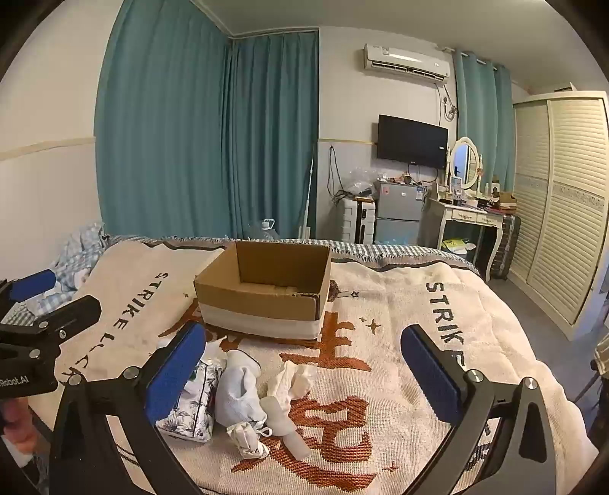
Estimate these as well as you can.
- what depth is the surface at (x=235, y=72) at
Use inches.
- 70.5 inches
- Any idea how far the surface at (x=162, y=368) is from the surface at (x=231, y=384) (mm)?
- 195 millimetres
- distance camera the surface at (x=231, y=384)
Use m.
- 0.227 metres
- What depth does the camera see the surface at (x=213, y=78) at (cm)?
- 158.2 centimetres
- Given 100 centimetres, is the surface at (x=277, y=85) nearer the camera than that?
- No
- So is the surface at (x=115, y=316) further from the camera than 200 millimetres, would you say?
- Yes
